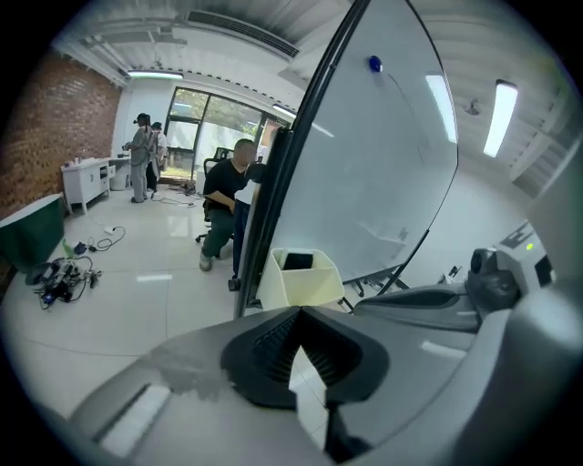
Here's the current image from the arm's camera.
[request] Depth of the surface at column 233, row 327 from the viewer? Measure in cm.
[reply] 6.2
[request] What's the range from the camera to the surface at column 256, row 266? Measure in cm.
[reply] 23.8
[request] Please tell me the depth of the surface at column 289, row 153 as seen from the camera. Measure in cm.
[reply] 17.1
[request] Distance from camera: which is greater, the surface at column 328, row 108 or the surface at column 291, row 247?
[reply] surface at column 291, row 247
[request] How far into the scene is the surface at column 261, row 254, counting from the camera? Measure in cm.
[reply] 23.2
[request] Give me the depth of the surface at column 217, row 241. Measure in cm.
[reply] 121.3
